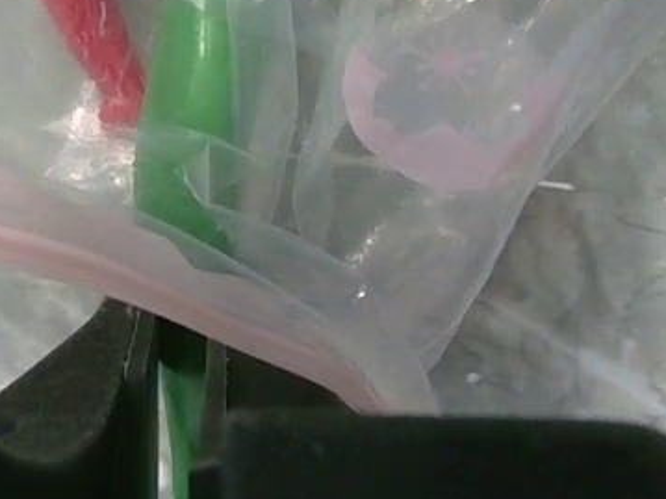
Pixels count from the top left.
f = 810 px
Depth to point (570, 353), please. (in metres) 0.170 metres
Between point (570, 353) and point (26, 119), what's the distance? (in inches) 4.9 inches
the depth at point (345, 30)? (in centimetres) 15.1 centimetres
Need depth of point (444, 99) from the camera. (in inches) 6.0 inches
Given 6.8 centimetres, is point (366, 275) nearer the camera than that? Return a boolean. False
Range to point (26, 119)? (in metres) 0.172 metres
